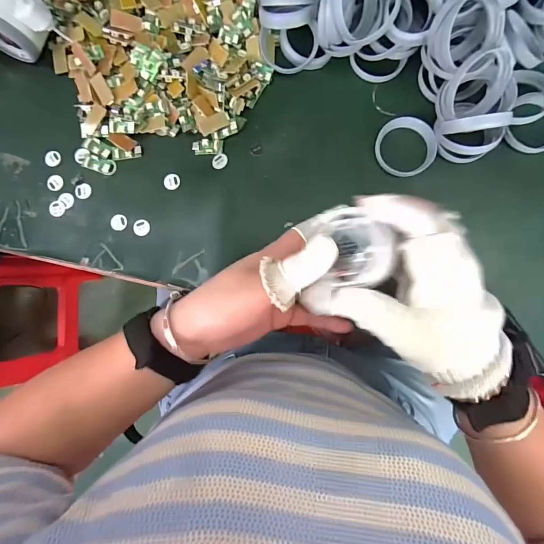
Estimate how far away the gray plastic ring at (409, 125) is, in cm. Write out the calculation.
Opposite edges: (374, 147), (437, 147)
Real span ≈ 6.6 cm
Span in the image = 437 - 374 = 63 px
Focal length ≈ 340 px
Distance = focal length × real span / span in the image = 340 × 6.6 / 63 = 35.6 cm
